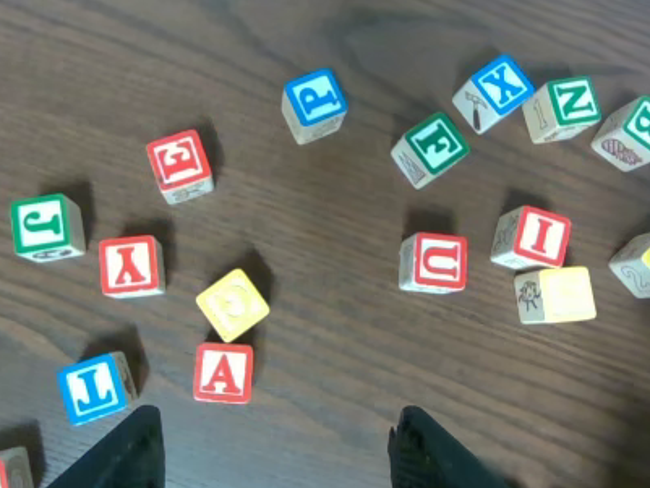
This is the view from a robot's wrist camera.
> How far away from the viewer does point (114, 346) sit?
Maybe 29.7 centimetres.
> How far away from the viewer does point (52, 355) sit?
Maybe 29.0 centimetres.
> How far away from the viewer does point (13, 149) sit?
Maybe 30.6 centimetres.
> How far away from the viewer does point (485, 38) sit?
Maybe 36.6 centimetres.
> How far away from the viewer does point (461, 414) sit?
Maybe 32.1 centimetres.
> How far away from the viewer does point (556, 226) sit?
Maybe 31.7 centimetres.
